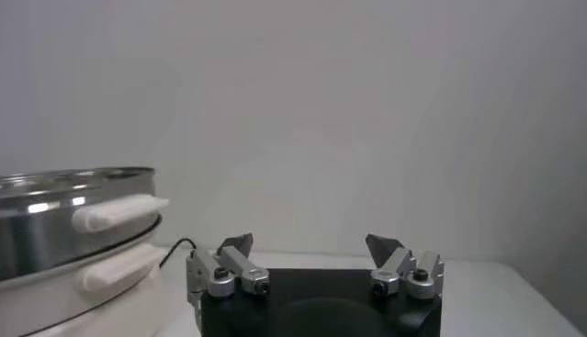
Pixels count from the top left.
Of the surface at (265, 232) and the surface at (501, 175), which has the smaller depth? the surface at (501, 175)
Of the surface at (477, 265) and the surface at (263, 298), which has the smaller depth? the surface at (263, 298)
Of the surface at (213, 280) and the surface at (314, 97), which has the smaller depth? the surface at (213, 280)
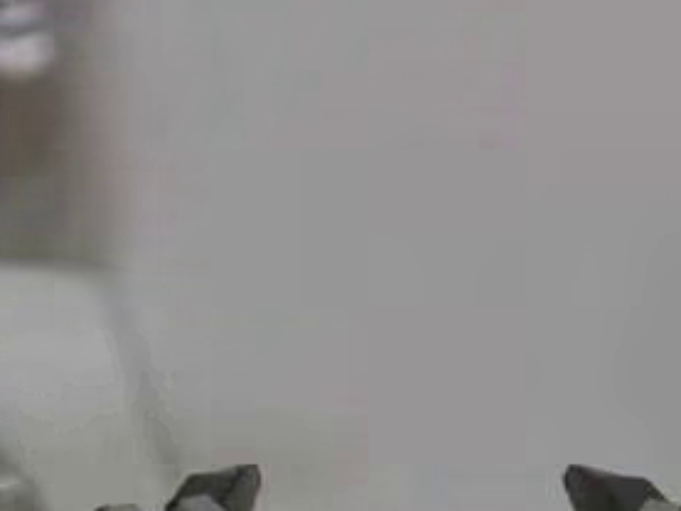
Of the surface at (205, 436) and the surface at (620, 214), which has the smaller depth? the surface at (620, 214)
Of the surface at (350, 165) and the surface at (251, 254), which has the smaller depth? the surface at (350, 165)
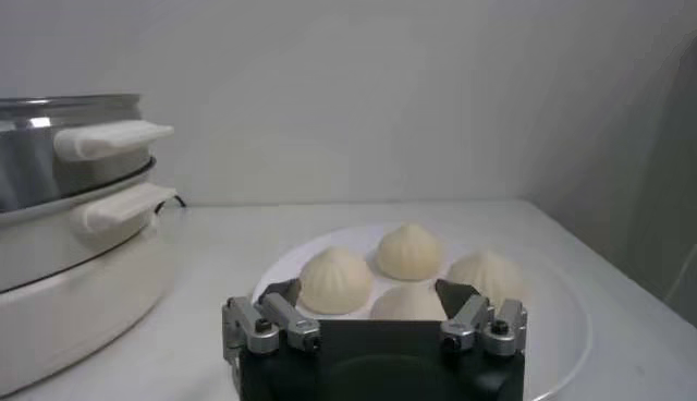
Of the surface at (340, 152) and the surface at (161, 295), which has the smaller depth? the surface at (161, 295)
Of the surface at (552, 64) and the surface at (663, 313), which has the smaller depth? the surface at (663, 313)
